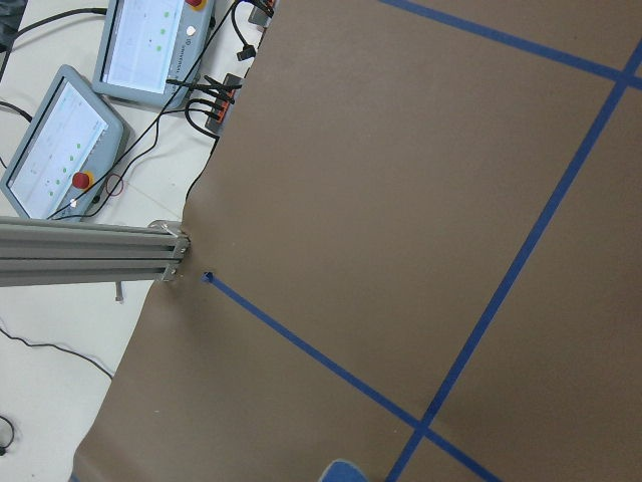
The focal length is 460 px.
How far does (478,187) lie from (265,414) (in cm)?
36.8

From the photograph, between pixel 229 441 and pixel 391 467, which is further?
pixel 229 441

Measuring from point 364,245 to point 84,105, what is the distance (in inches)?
24.62

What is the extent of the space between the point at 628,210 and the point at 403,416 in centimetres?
29.9

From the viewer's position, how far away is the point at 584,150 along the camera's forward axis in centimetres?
43.7

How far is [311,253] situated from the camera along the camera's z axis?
1.820ft

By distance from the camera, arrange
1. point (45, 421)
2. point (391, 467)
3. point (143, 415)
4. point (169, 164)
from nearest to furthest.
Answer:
point (391, 467)
point (143, 415)
point (169, 164)
point (45, 421)

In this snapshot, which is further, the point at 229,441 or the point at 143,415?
the point at 143,415

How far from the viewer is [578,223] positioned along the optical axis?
43.7 cm

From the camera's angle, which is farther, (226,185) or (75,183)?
(75,183)

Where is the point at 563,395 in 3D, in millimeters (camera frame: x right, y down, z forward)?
(227, 146, 436)

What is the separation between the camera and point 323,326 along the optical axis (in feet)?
1.78

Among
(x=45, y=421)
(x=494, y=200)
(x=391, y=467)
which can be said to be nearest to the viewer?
(x=494, y=200)

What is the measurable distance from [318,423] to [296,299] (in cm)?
14.6

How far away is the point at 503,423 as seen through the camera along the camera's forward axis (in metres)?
0.46

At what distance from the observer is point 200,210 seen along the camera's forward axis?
0.63m

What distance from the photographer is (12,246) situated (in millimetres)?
425

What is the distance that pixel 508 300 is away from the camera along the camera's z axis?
0.46 metres

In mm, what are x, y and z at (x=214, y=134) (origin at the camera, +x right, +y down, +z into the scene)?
(-168, -164, 722)

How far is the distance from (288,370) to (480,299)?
24.2cm

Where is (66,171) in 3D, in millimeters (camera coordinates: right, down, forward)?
(-472, -126, 856)

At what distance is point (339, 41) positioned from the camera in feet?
1.80

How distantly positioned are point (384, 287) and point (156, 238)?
0.29m
